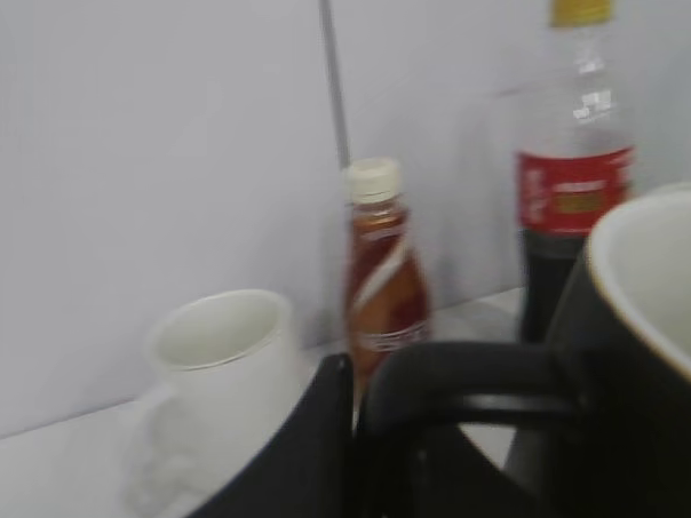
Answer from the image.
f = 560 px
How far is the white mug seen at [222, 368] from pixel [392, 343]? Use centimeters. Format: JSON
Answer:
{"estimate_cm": 10.3}
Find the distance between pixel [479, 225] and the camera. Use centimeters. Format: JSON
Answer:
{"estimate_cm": 46.3}
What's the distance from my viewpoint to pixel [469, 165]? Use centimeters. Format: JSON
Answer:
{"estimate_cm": 44.1}
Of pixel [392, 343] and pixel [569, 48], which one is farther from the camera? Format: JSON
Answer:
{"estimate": "pixel [392, 343]"}
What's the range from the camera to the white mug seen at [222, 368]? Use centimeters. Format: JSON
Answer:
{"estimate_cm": 29.7}
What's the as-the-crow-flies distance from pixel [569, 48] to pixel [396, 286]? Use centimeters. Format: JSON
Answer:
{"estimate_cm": 15.7}
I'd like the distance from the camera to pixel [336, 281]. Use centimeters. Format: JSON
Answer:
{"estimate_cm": 44.4}
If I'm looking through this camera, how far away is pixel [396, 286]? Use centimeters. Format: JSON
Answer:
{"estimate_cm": 33.3}
